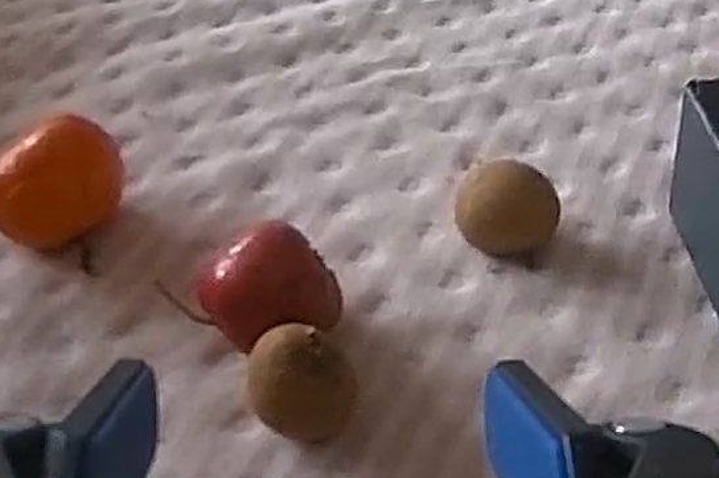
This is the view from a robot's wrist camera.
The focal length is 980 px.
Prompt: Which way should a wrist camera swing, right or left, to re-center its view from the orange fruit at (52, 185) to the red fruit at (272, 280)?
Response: right

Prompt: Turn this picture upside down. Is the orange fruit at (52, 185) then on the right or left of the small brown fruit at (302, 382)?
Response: right

